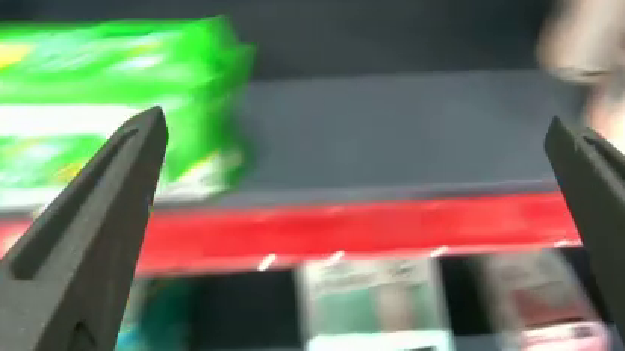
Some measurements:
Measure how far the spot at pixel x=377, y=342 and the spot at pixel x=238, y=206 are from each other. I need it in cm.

35.8

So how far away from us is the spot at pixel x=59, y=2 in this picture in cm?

52.0

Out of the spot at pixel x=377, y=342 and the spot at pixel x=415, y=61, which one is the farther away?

spot at pixel x=377, y=342

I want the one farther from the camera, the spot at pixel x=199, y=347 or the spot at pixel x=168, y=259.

spot at pixel x=199, y=347

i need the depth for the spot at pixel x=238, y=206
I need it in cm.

32.5

